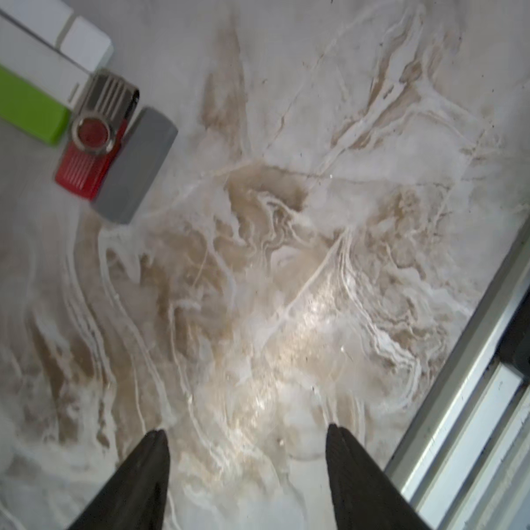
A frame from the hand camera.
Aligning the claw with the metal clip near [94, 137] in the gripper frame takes 2.7 in left and 3.1 in up.
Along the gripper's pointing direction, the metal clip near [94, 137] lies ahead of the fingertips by 3.2 in.
